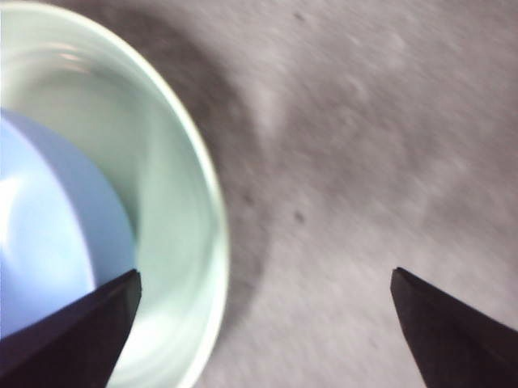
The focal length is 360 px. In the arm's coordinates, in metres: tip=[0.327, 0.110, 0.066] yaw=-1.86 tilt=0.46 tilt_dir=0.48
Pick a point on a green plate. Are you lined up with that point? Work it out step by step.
Green plate: at (73, 77)
Going straight down, the gripper lands at: (295, 257)
Offset right in the picture ≈ -0.109 m
Offset up in the picture ≈ 0.081 m
Picture right, in the arm's axes = (cos(yaw), sin(yaw)) = (cos(-1.86), sin(-1.86)) = (-0.285, -0.958)
Picture up, in the arm's axes = (-sin(yaw), cos(yaw)) = (0.958, -0.285)
Move = offset right × picture right + offset up × picture up = -0.109 × (-0.285, -0.958) + 0.081 × (0.958, -0.285) = (0.109, 0.081) m
New position = tip + move = (0.327, 0.110) + (0.109, 0.081) = (0.436, 0.191) m
Length of the move = √(0.109² + 0.081²) = 0.136 m
Lined up (within 0.02 m)? 0.136 ≥ 0.02, so no
